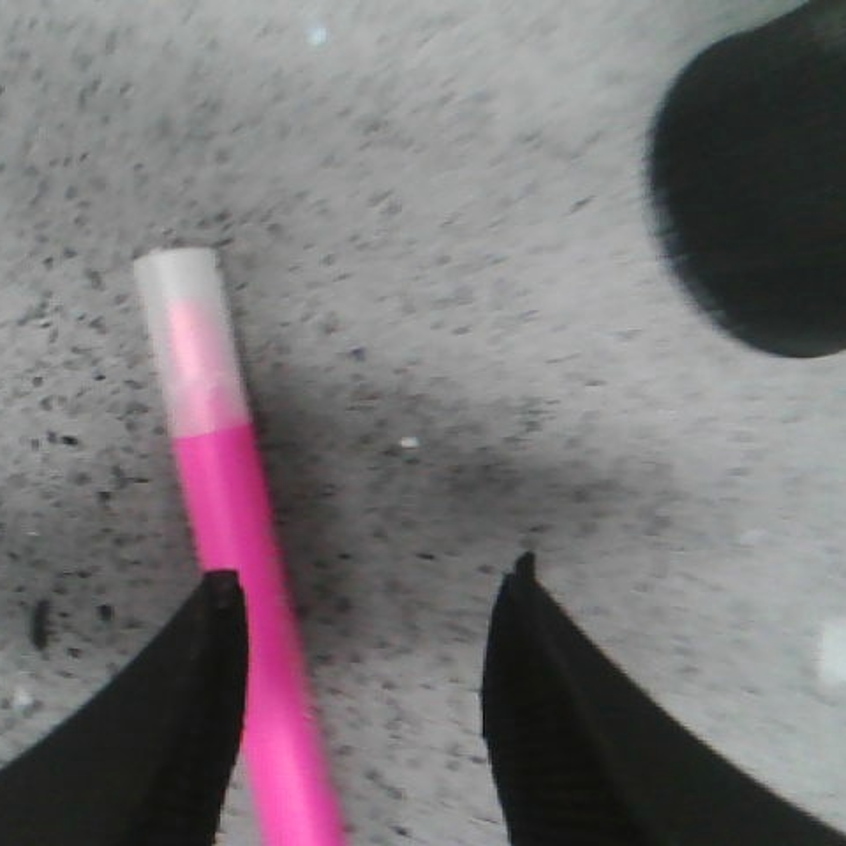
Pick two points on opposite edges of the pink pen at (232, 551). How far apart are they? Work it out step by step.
True size ≈ 1.5 cm
Edge pixels: (199, 559), (275, 542)
Size in pixels = √((275 − 199)² + (559 − 542)²) = 78 px
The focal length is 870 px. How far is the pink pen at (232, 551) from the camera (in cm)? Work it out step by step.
Distance = focal length × true size / size in pixels = 870 × 1.5 / 78 = 16.7 cm
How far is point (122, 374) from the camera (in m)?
0.173
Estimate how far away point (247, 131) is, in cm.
18.0
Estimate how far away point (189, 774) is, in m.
0.079
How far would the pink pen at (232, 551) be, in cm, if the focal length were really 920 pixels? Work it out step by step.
Distance = focal length × true size / size in pixels = 920 × 1.5 / 78 = 17.7 cm
